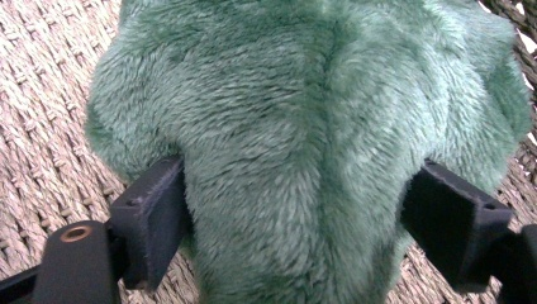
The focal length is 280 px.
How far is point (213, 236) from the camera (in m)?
0.079
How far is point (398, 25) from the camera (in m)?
0.080
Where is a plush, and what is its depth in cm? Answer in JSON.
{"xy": [317, 119], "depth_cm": 7.4}
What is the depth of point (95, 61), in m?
0.147
